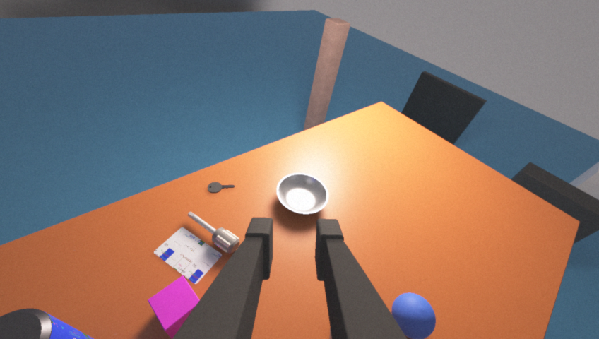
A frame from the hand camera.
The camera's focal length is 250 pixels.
What is the distance between the camera and the bowl located at (302, 193)? Tell me briefly.

Approximately 49.6 cm.

Which has more distance from the camera: the ball located at (414, 316) or the screwdriver located at (219, 235)? Answer in a sentence.

It's the screwdriver.

Find the depth of the card located at (188, 255). Tell me briefly.

About 37.7 cm from the camera.

Determine the distance from the bowl located at (302, 193) to the screwdriver located at (219, 235). Tell me briefly.

Just about 18.1 cm.

Give me the depth of the key located at (217, 187). Answer in a sentence.

I'd estimate 47.4 cm.

From the camera's point of view, how much farther is point (233, 155) than the block located at (174, 305)? Tell me briefly.

Just about 155.5 cm.

